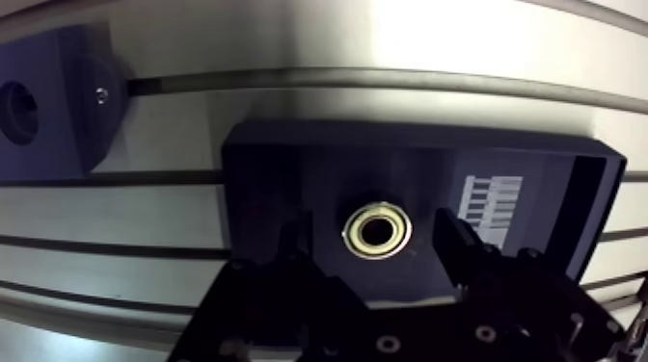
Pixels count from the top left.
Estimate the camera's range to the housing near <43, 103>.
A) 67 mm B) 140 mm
B)

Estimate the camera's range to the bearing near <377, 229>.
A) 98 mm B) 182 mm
B)

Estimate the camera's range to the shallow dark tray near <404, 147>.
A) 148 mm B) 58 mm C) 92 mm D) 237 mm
A)

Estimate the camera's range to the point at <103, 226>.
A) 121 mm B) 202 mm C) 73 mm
B)

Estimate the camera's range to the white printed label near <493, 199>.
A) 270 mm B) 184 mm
B)

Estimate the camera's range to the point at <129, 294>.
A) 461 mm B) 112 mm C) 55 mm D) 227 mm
D)

